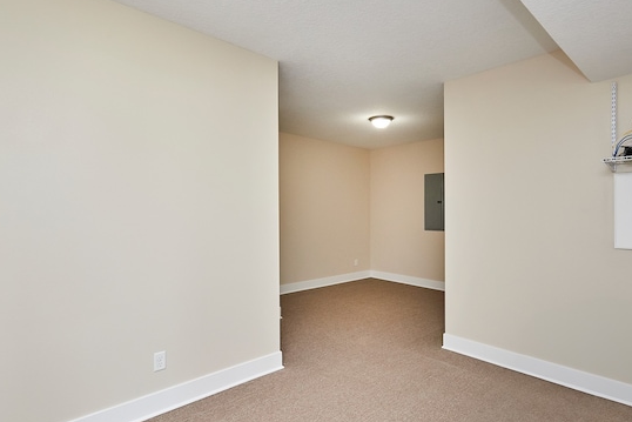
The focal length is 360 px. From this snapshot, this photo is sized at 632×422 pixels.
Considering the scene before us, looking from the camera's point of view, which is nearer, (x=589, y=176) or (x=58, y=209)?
(x=58, y=209)

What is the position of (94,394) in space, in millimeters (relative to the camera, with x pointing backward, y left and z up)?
(-2035, 1290, -1069)

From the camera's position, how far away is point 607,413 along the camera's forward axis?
7.56ft

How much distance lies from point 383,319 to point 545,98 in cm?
282

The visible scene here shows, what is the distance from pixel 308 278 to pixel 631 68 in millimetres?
4701

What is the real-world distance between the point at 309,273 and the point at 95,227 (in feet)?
13.9

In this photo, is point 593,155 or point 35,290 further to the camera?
point 593,155

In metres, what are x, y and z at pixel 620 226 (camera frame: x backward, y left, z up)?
(-2.48, -2.09, -0.11)

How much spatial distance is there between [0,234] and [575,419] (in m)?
3.45

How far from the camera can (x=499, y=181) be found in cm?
309

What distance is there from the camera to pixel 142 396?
2.21 m

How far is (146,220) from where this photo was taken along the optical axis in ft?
7.39

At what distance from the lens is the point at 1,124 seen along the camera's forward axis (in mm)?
1784

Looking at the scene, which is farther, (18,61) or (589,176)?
(589,176)

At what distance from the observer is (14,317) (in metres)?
1.80

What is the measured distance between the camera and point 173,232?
2.37m

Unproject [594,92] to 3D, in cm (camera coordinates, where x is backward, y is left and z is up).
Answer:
(-261, -200, 85)

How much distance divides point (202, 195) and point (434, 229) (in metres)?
4.59

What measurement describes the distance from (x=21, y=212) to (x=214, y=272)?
1171 millimetres

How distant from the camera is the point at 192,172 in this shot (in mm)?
2461

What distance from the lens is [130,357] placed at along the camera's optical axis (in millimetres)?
2175

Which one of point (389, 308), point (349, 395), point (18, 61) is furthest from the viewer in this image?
point (389, 308)

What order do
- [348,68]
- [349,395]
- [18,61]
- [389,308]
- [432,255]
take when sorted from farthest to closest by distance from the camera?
[432,255], [389,308], [348,68], [349,395], [18,61]
